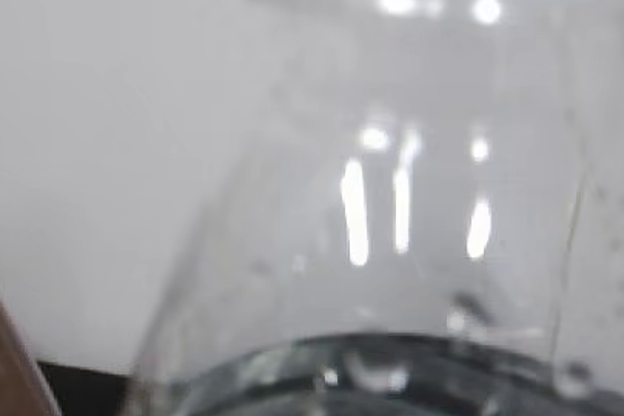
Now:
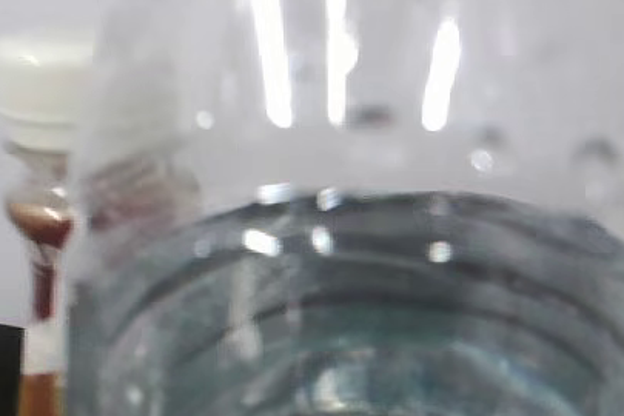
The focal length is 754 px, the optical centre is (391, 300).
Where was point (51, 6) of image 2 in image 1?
out of view
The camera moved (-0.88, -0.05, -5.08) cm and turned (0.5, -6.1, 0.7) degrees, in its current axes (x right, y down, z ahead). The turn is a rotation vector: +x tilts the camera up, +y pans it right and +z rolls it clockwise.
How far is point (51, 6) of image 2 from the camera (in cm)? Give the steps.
In image 1: out of view, so can't triangulate
Depth by eye ≈ 29.9 cm
